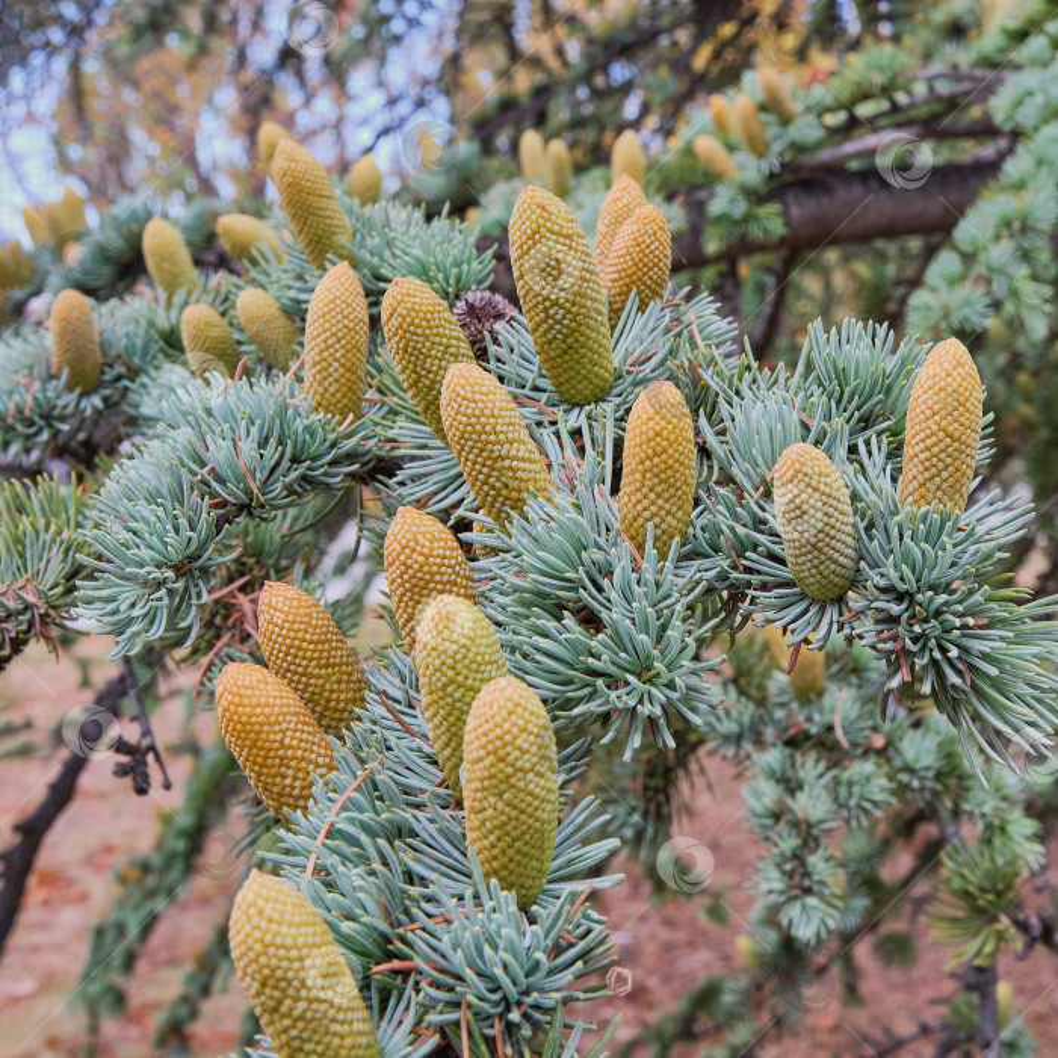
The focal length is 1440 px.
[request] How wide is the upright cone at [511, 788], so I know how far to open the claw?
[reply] Roughly 18 mm.
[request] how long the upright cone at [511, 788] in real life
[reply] close to 44 mm
